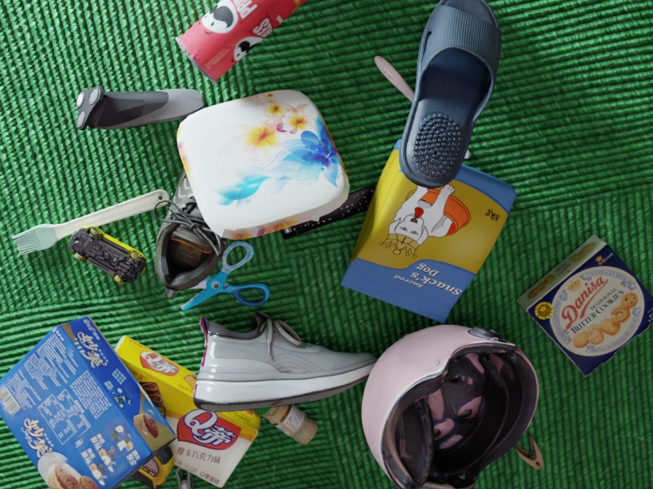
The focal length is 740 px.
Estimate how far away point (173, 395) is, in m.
1.012
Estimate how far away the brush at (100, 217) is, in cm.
99.3
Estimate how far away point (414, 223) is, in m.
0.911
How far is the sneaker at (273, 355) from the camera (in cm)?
101.9
